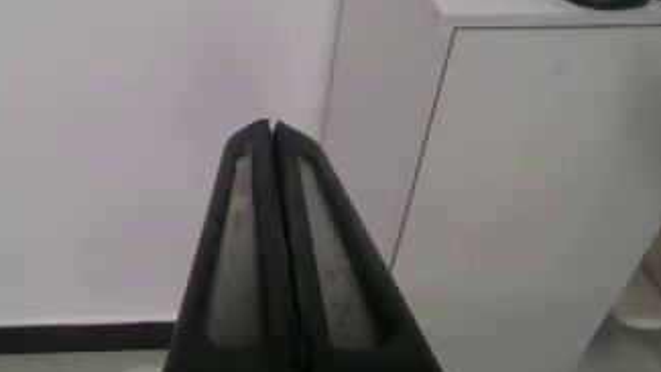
Please determine whether the spot at pixel (39, 342) is closer to the camera than the spot at pixel (399, 236).
A) Yes
B) No
Answer:
B
Please determine whether the spot at pixel (430, 5) is closer to the camera than the spot at pixel (88, 240).
A) No
B) Yes
Answer:
B
Please determine whether the spot at pixel (70, 21) is closer to the camera than the spot at pixel (19, 330).
A) No
B) Yes
Answer:
B
Give the depth of the spot at pixel (84, 86) relative to the camera.
A) 1.165 metres
B) 1.700 metres
C) 0.798 metres
Answer:
C
Can you measure the spot at pixel (19, 330) to the spot at pixel (70, 21)?
A) 0.373 metres
B) 0.894 metres
C) 0.578 metres
D) 1.384 metres
Answer:
C
The spot at pixel (84, 86) to the spot at pixel (88, 240), how far?
A) 0.144 metres
B) 0.274 metres
Answer:
B
Estimate, in the real 3D scene, the distance from the spot at pixel (39, 342) to the spot at pixel (430, 5).
A) 0.893 metres
B) 0.477 metres
Answer:
A
